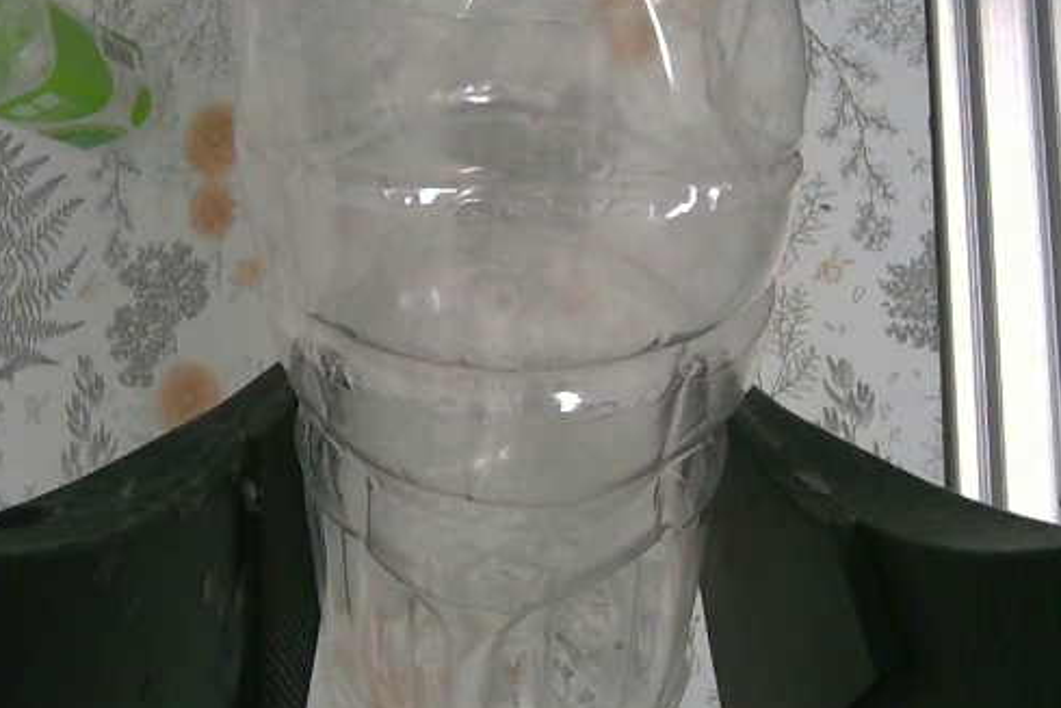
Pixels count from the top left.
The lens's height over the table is 16.3 inches.
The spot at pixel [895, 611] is 13.4 inches above the table.
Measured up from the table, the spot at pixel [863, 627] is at 13.2 inches.
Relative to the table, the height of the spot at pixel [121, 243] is 0.0 inches.
